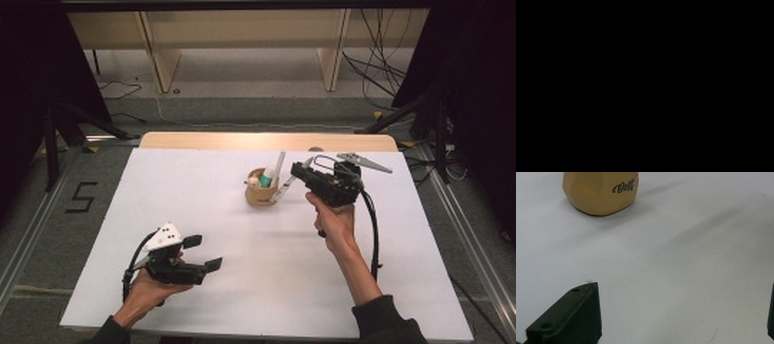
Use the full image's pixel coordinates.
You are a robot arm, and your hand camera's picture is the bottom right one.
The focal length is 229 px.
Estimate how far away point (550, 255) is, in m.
0.203
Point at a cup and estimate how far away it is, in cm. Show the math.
Position in the image: (601, 180)
Opposite edges: (562, 184), (637, 184)
Apparent span = 637 - 562 = 75 px
Physical span: about 8.0 cm
Distance from the camera = focal length * physical span / apparent span = 229 * 8.0 / 75 = 24.4 cm
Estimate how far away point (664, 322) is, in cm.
17.8
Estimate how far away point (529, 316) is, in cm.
15.9
